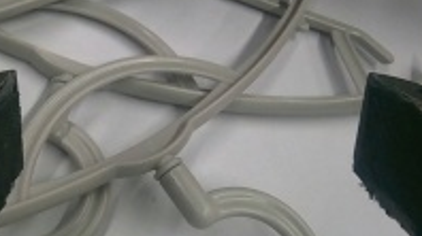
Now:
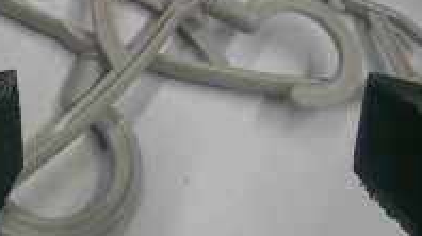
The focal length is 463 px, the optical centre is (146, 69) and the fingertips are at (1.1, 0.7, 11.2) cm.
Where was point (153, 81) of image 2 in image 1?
[125, 103]
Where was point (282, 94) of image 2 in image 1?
[245, 111]
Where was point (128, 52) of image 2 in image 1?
[100, 74]
